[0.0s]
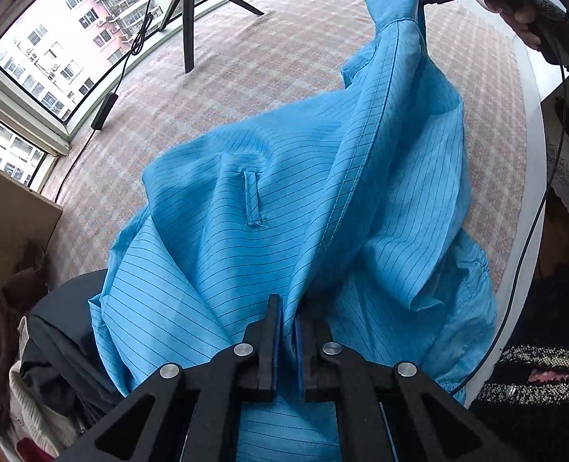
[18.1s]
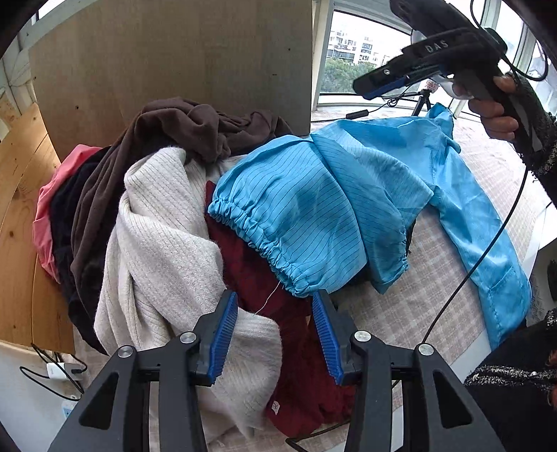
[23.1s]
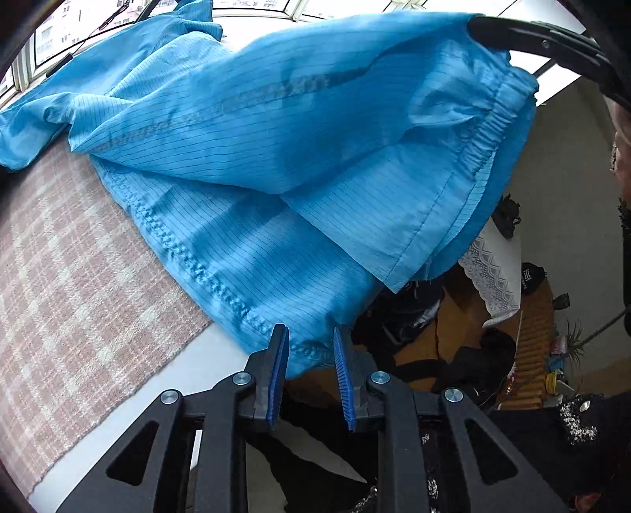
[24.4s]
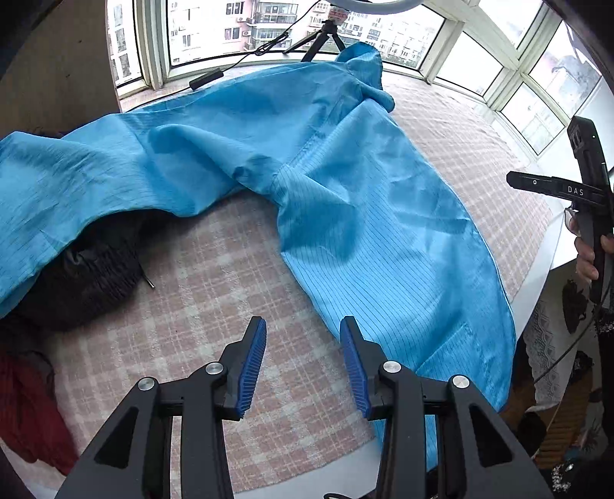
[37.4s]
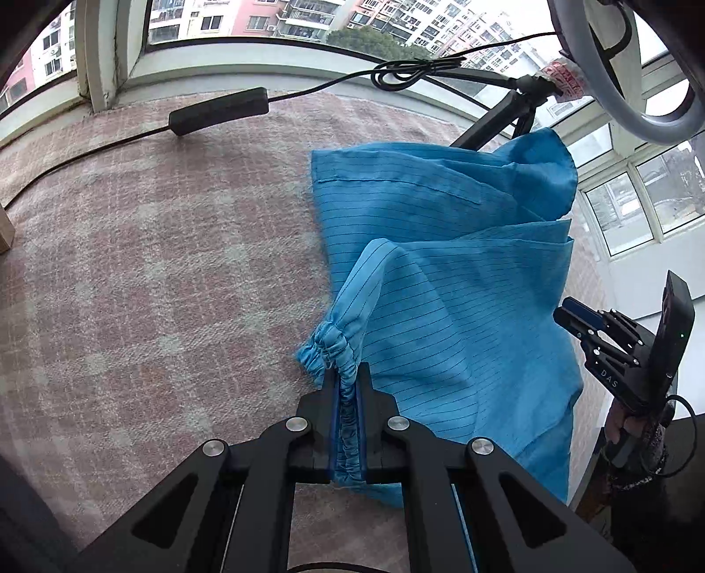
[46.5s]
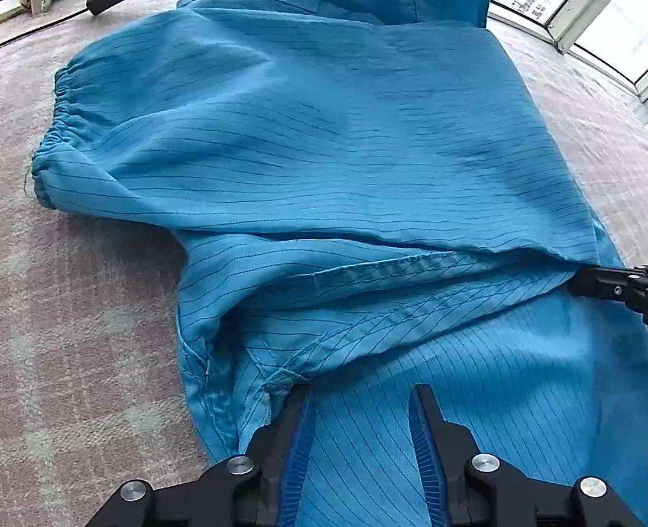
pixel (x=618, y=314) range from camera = 17.5 cm.
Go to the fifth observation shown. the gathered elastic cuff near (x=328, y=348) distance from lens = 11.1 cm.
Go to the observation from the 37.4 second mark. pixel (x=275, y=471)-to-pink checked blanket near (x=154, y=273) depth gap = 6.8 cm.
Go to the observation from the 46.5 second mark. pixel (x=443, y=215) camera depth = 15.7 cm.
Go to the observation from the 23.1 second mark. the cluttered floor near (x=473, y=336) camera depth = 88.1 cm.
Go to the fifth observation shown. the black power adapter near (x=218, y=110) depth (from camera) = 13.3 cm.
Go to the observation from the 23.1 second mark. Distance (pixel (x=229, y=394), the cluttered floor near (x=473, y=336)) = 114.0 cm.
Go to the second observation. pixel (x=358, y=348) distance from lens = 6.6 cm.
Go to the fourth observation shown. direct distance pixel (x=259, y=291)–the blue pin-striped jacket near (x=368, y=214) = 13.4 cm.
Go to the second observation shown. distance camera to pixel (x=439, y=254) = 34.0 cm.
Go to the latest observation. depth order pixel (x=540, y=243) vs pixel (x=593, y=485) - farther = Pixel (x=540, y=243).
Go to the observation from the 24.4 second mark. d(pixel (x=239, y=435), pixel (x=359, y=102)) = 45.8 cm.
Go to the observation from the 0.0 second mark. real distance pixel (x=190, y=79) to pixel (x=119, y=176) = 19.0 cm.
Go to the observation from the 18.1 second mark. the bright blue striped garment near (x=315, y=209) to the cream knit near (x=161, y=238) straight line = 11.2 cm.
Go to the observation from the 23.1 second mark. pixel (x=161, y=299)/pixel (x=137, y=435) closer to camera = Pixel (x=137, y=435).
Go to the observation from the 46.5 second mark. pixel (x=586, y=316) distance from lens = 17.8 cm.
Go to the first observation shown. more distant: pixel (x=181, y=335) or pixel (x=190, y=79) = Pixel (x=190, y=79).
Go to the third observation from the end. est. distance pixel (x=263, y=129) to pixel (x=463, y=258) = 30.3 cm.
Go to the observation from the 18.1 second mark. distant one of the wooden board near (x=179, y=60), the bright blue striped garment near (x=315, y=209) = The wooden board.
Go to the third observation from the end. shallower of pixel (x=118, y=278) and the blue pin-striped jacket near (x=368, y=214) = Pixel (x=118, y=278).
